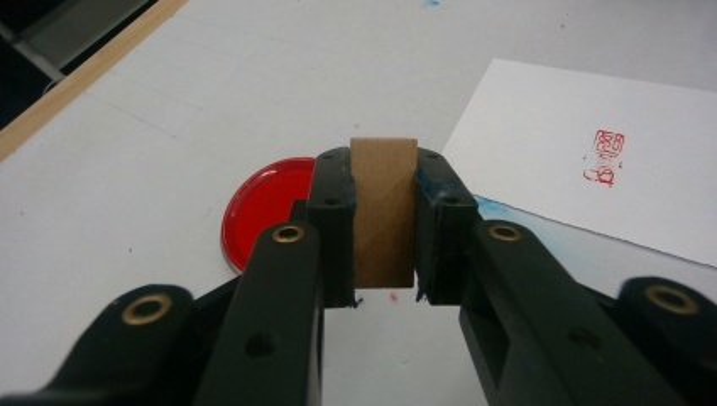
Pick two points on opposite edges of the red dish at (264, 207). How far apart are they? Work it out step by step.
Real size ≈ 6.8 cm
Edge pixels: (223, 250), (302, 157)
Apparent size = √((302 - 223)² + (250 - 157)²) = 122 px
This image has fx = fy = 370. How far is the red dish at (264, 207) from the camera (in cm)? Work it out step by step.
Distance from the camera = focal length × real size / apparent size = 370 × 6.8 / 122 = 20.6 cm
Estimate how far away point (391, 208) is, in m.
0.10
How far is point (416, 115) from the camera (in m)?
0.23
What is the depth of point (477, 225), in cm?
8.1
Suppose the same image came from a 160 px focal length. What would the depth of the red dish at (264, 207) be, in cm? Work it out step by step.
Distance from the camera = focal length × real size / apparent size = 160 × 6.8 / 122 = 8.9 cm
